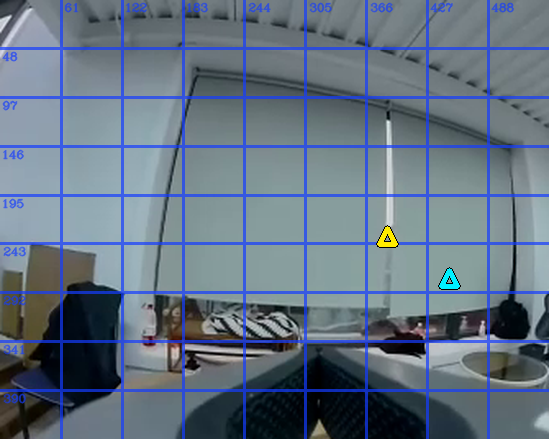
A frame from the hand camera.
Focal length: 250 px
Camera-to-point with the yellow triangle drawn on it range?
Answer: 1.84 metres.
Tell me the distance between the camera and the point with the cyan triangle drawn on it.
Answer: 1.84 metres.
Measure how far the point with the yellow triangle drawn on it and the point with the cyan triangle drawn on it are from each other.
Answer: 0.77 metres.
